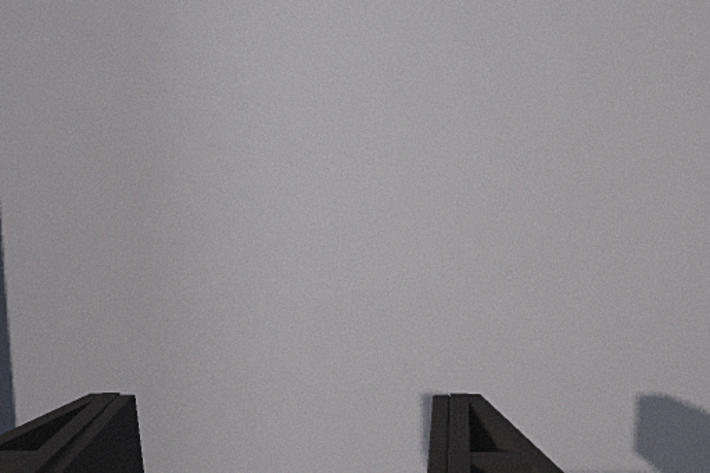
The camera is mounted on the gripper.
Q1. What move in the plane at right angles to the fingers makes the tool tip face the tray at (x=451, y=214) head-on in centimetres? A rough figure will do.
A1. Right: 2 cm, up: 2 cm.

Q2. Check whether the spot at (x=474, y=361) lies right of the TCP.
A2. Yes.

Q3. Is the arm lined up on the spot at (x=595, y=440), give or take 4.6 cm?
A3. No.

Q4. Is the gripper going to be short of the tray at (x=451, y=214) even after moving 20 cm in the direction it points?
A4. No.

Q5. remaining gripper advance to the spot at (x=474, y=361) in centimetres? A rough figure will do.
A5. 7 cm.

Q6. How far away along the pointing direction is the spot at (x=595, y=440) from the gripper fingertips in centimetres? A rough figure will do.
A6. 7 cm.

